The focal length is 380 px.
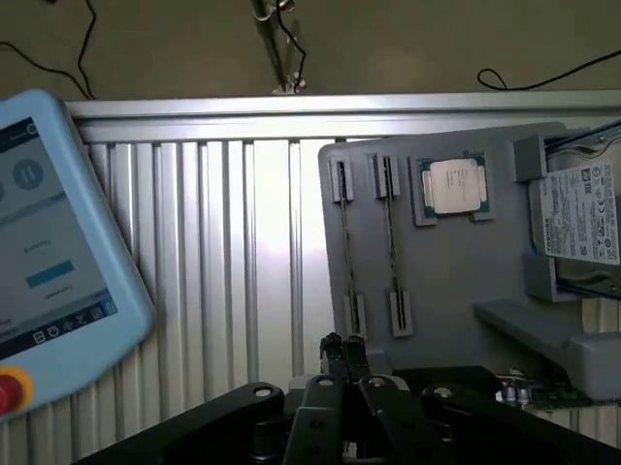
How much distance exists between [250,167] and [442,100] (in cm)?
17.2

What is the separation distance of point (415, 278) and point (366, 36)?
1.13 metres

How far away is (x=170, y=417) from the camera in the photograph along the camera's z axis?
33.4cm

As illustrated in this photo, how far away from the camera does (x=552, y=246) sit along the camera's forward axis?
27.7cm

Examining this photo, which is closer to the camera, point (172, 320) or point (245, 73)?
point (172, 320)

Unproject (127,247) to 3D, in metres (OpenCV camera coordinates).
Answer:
(-0.158, 0.009, 0.330)

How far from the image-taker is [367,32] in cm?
121.4

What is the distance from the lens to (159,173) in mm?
335

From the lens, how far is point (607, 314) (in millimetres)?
323

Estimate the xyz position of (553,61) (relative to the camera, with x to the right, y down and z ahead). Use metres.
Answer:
(0.774, -0.559, 1.199)

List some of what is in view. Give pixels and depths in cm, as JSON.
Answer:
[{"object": "grey drive", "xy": [582, 214], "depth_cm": 24.2}, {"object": "ram", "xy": [346, 242], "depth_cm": 30.9}, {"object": "pale blue pendant", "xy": [67, 232], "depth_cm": 29.7}, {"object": "grey holder", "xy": [456, 281], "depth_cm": 31.1}, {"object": "processor chip", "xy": [454, 185], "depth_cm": 29.8}]

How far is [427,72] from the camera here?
1210 millimetres

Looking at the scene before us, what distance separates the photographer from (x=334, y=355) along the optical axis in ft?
0.43

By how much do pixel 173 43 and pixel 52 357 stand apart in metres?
1.23

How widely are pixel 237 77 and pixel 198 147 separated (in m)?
1.03

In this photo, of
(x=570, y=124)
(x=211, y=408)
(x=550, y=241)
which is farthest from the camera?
(x=570, y=124)

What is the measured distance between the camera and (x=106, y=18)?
1.26 meters
